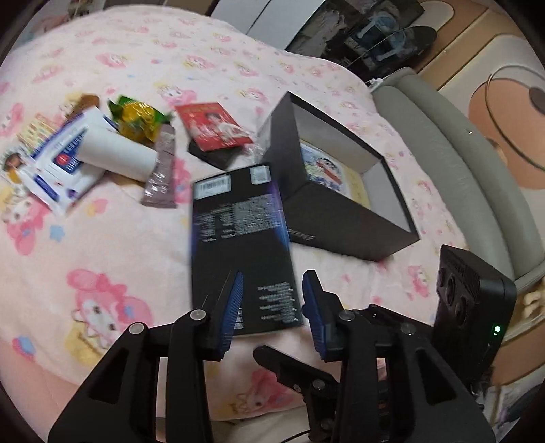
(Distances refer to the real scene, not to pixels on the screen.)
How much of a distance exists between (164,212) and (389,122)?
1.307m

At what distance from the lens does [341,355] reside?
0.065 m

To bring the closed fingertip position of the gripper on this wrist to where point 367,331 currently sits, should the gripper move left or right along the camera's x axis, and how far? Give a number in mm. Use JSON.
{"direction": "right", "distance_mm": 37}

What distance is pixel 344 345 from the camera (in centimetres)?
6.5

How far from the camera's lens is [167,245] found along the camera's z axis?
0.202m

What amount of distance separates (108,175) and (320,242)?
0.310 m

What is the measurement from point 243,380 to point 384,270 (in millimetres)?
346

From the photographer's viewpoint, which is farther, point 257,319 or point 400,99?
point 400,99

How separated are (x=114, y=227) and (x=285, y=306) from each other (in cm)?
18.7

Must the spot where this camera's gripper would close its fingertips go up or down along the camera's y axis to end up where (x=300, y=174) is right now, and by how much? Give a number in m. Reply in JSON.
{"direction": "up", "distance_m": 0.086}

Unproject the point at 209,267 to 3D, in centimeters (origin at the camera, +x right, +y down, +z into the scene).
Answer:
(-5.9, 4.3, 19.1)

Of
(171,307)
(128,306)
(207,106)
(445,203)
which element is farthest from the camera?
(445,203)

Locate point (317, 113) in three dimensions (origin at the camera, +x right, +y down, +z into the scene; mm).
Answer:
(93, -216, 369)

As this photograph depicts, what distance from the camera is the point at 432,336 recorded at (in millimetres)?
101

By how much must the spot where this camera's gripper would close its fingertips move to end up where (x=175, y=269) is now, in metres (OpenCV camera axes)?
(-0.097, 0.014, 0.065)

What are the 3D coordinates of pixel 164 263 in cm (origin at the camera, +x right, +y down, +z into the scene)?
(-10.8, 4.2, 19.2)

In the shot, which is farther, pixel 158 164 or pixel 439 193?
pixel 439 193

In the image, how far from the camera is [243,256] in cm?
18.8

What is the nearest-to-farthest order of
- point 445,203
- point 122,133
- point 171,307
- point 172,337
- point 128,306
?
point 172,337 → point 128,306 → point 171,307 → point 122,133 → point 445,203

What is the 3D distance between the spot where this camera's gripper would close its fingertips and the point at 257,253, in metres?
0.058

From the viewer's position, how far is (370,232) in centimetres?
29.6

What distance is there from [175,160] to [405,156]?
0.857 m

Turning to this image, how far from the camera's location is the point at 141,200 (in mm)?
208

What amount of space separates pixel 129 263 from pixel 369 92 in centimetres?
146.7

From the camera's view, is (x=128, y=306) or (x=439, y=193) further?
(x=439, y=193)

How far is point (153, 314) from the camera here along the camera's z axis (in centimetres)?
16.2

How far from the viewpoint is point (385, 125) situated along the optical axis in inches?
30.58
